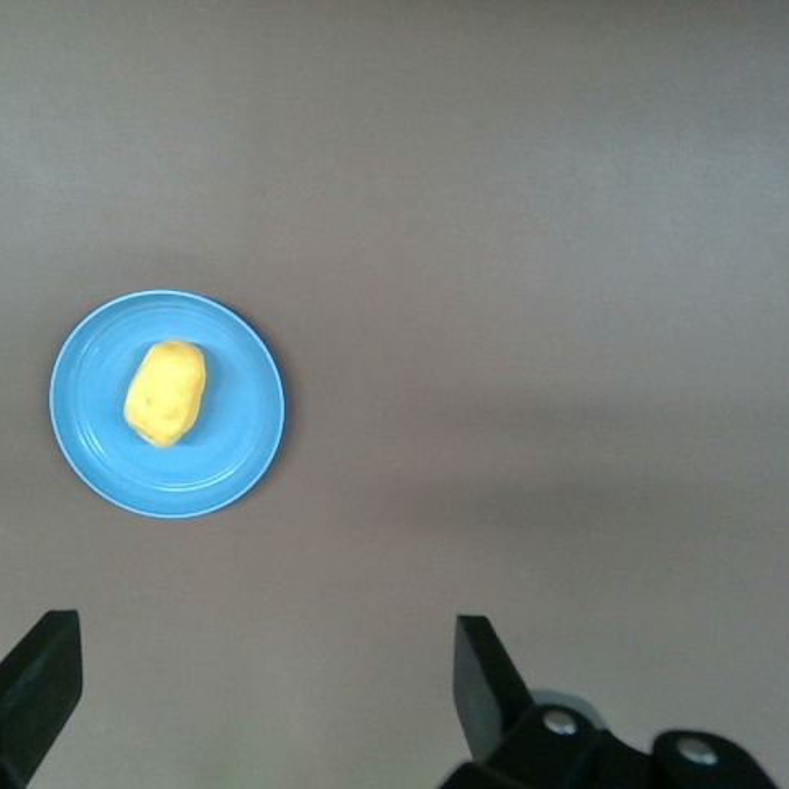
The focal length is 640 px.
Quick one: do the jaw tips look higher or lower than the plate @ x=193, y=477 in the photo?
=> lower
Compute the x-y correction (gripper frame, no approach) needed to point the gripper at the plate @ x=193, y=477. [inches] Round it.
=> 4 inches to the left; 2 inches down
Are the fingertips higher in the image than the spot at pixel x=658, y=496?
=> no
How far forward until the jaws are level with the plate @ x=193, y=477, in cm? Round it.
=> 40 centimetres
